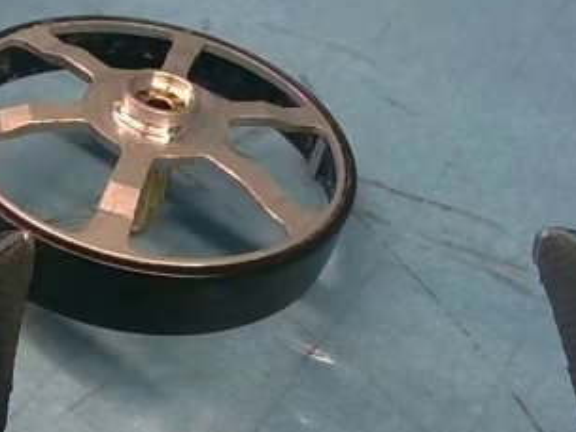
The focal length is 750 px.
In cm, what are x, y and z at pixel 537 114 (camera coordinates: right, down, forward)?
(6.8, -2.8, 21.2)

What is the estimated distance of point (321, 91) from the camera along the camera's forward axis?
206 millimetres

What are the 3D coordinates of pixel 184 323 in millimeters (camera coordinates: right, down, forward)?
(-19, 20, 138)

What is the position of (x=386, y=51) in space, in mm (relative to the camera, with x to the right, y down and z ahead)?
(28, -48, 221)

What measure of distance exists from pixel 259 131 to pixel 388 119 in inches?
1.49

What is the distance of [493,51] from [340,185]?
0.10 meters

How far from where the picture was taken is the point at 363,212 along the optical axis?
0.17 meters

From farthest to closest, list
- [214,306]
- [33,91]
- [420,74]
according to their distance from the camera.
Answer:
[420,74]
[33,91]
[214,306]

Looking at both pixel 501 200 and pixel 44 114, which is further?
pixel 501 200

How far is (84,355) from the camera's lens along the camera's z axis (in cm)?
14.8

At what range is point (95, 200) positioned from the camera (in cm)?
16.6

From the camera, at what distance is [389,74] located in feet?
0.70

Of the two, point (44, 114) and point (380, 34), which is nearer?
point (44, 114)

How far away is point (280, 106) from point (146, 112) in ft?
0.12

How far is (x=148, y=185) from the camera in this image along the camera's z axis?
0.480ft

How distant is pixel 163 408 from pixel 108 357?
0.01 meters

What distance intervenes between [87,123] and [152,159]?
0.02 metres

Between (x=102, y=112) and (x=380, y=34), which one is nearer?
(x=102, y=112)

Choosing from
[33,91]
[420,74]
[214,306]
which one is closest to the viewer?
[214,306]

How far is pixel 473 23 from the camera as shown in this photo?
23.5cm

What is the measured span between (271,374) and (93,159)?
0.219 feet

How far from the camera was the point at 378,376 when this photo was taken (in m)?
0.15

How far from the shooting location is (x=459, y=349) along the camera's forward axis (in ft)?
0.51
